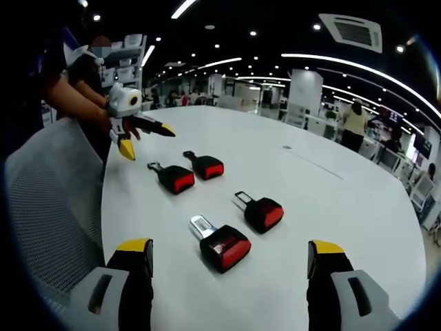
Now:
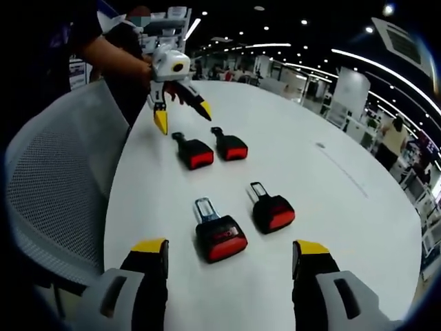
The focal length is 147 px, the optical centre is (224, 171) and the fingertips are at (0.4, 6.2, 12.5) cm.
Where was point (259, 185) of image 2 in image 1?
[243, 194]
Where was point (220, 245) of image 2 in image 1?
[227, 252]
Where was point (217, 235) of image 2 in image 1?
[221, 244]
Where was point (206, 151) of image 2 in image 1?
[186, 173]
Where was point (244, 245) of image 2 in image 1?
[248, 247]
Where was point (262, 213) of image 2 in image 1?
[254, 216]
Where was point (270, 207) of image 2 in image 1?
[259, 210]
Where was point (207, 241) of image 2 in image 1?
[213, 251]
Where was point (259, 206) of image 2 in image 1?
[249, 211]
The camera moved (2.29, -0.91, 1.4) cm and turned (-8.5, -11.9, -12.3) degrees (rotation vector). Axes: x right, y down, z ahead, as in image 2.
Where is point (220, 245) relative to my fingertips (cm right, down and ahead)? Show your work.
In image 1: (227, 252)
Lens distortion: significant, but it mostly cancels in the depth
Corrected for the turn = (227, 252) rotated by (8.5, 11.9, 12.3) degrees = (242, 229)
Disparity in x = 242 − 220 = 22 px
Pixels from centre = 242 − 224 = 18 px
Depth = (focal length × move right − pixels from centre × move ahead) / disparity = (147 × 2.29 − 18 × 1.4) / 22 = (336.63 − 25.2) / 22 = 311.43 / 22 = 14.2 cm
Right of the camera ≈ -0.5 cm
Down from the camera ≈ 7.8 cm
Offset = (right, down, depth) − fingertips = (-0.5, 7.8, 14.2) − (0.4, 6.2, 12.5) = (-0.9, 1.6, 1.7) cm
Between the fingers? no
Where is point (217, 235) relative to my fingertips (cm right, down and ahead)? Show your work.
In image 1: (221, 244)
Lens distortion: small
Corrected for the turn = (221, 244) rotated by (8.5, 11.9, 12.3) degrees = (238, 220)
Disparity in x = 238 − 217 = 21 px
Pixels from centre = 238 − 224 = 14 px
Depth = (focal length × move right − pixels from centre × move ahead) / disparity = (147 × 2.29 − 14 × 1.4) / 21 = (336.63 − 19.6) / 21 = 317.03 / 21 = 15.1 cm
Right of the camera ≈ -0.9 cm
Down from the camera ≈ 7.1 cm
Offset = (right, down, depth) − fingertips = (-0.9, 7.1, 15.1) − (0.4, 6.2, 12.5) = (-1.3, 0.9, 2.6) cm
Between the fingers? no
